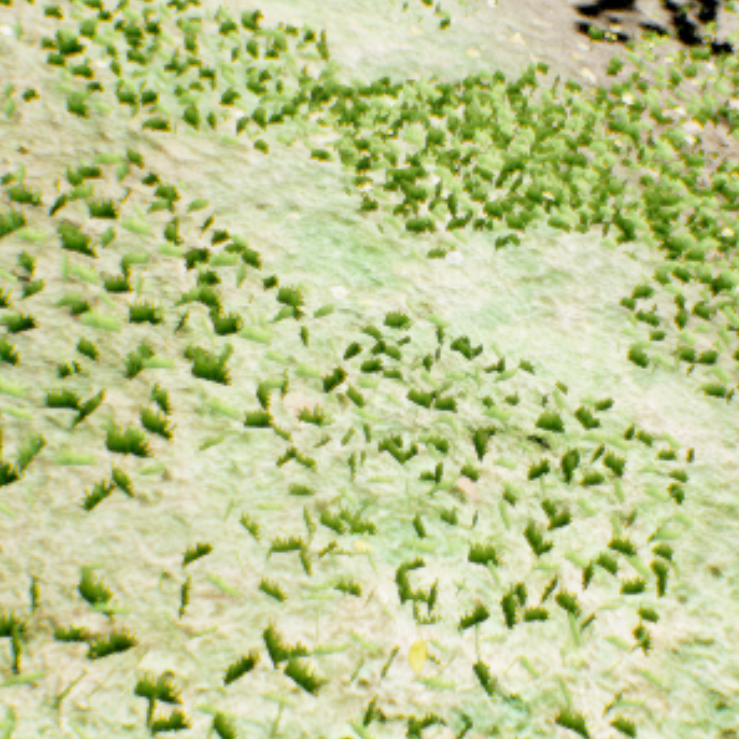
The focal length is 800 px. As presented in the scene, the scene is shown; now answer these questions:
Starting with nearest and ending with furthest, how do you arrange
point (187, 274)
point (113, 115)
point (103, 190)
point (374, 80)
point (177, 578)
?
1. point (177, 578)
2. point (187, 274)
3. point (103, 190)
4. point (113, 115)
5. point (374, 80)

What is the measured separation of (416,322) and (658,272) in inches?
53.4

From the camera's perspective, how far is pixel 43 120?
3.64 meters

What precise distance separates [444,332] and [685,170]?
7.88 ft

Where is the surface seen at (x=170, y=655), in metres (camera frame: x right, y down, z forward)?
(-0.48, 0.71, 2.10)

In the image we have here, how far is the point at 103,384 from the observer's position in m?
2.68

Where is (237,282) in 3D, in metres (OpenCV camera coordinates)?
(-0.48, -0.34, 3.10)

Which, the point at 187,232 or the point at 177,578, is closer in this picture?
the point at 177,578

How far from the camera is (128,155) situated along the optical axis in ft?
11.7

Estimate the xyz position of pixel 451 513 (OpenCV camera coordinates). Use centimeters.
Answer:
(27, 45, 255)

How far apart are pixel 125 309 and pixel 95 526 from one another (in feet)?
2.97

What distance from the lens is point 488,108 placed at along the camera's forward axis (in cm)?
460

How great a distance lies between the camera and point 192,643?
2.13 meters

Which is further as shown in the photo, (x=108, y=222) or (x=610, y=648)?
(x=108, y=222)

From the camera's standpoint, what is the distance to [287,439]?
2664 millimetres

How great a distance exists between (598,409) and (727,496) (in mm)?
578

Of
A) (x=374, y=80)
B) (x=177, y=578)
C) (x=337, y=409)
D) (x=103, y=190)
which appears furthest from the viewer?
(x=374, y=80)

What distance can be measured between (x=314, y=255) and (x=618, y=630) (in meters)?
1.93

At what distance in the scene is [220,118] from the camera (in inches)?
156

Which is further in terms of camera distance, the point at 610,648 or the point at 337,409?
the point at 337,409

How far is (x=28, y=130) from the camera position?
357 centimetres

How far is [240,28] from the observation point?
4659 millimetres

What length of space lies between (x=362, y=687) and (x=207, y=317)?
131 centimetres
